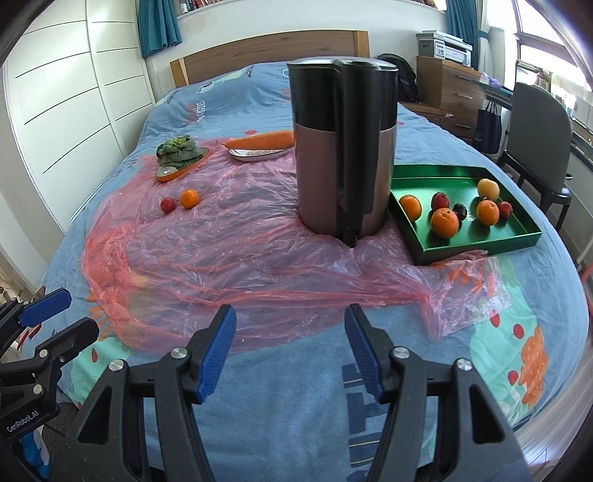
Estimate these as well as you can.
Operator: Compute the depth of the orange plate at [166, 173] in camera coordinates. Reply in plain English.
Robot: The orange plate at [166, 173] sits 55.6 centimetres from the camera.
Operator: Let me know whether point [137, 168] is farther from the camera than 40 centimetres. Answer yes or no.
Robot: yes
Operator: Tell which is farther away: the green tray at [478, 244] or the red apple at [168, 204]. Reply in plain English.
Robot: Out of the green tray at [478, 244] and the red apple at [168, 204], the one further from the camera is the red apple.
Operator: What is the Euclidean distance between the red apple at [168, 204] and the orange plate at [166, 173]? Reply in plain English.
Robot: The orange plate at [166, 173] lies at a distance from the red apple at [168, 204] of about 20.5 centimetres.
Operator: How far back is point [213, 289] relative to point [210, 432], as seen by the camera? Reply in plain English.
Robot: The difference in camera distance, point [213, 289] minus point [210, 432], is 11.4 centimetres.
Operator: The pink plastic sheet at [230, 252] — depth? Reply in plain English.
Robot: The distance between the lens and the pink plastic sheet at [230, 252] is 31.5 centimetres.
